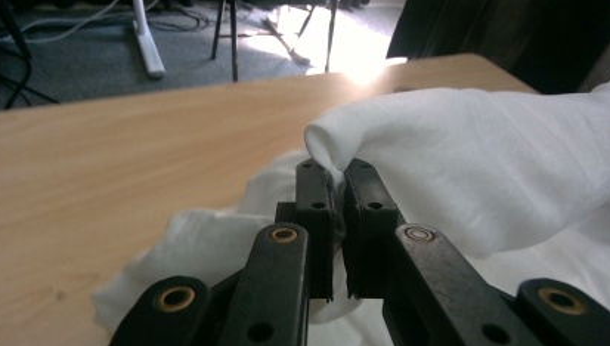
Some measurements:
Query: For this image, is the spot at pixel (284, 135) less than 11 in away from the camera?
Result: nope
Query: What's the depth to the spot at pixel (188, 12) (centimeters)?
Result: About 196.0 cm.
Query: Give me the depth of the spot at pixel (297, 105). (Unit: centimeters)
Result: Close to 38.6 cm.
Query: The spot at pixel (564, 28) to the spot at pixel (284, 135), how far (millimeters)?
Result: I'd say 1330 mm.
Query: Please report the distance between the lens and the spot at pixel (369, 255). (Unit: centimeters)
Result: Its depth is about 7.9 cm.
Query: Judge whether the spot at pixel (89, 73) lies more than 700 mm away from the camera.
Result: yep
